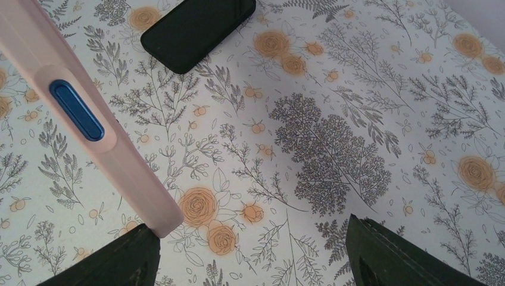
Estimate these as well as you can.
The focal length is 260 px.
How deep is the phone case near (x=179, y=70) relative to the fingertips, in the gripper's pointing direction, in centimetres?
approx. 23.9 cm

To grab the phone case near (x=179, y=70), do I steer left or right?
left

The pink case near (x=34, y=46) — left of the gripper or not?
yes

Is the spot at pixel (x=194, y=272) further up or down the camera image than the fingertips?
down

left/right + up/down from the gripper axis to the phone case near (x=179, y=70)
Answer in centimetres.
left: 9.7 cm and up: 2.2 cm

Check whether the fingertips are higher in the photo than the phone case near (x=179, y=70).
no

